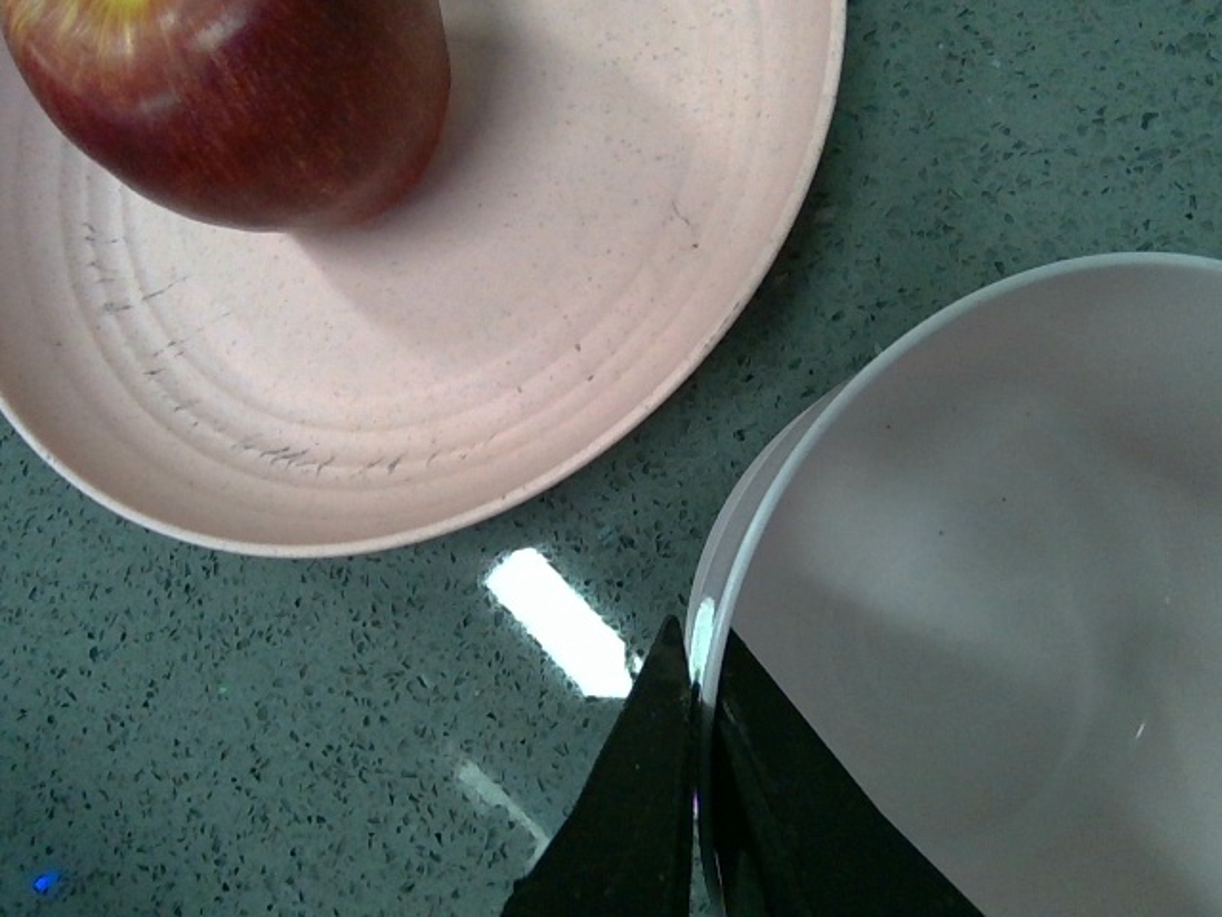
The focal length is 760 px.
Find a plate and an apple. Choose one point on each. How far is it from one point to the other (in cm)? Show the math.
Plate: at (371, 386), depth ≈ 18.7 cm
Apple: at (249, 113), depth ≈ 13.1 cm
Difference in the image plane ≈ 4.2 cm
Depth difference = 18.7 − 13.1 = 5.6 cm
Straight-line distance = √(difference in the image plane² + depth difference²) = √(4.2² + 5.6²) = 7.0 cm
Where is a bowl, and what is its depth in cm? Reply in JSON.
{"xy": [965, 562], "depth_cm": 14.7}
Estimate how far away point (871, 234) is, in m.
0.17
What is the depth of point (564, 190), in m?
0.18
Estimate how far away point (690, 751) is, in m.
0.08
